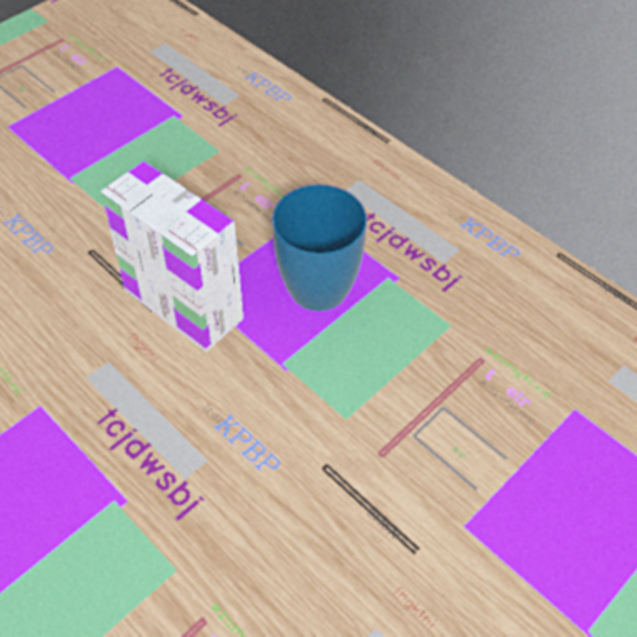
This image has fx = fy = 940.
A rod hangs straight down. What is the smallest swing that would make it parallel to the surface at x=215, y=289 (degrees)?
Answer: 0
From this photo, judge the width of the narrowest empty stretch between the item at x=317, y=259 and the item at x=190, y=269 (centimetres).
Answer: 3.1
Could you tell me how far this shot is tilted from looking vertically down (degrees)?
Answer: 36
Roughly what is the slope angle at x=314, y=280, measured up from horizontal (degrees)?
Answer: 85
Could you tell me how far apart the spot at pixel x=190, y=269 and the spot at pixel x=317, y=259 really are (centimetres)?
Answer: 8.9
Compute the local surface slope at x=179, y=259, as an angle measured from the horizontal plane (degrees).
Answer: 90
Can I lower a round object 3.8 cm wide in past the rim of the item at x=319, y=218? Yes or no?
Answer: Yes
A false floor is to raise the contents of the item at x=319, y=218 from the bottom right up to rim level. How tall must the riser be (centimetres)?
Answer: 7.6
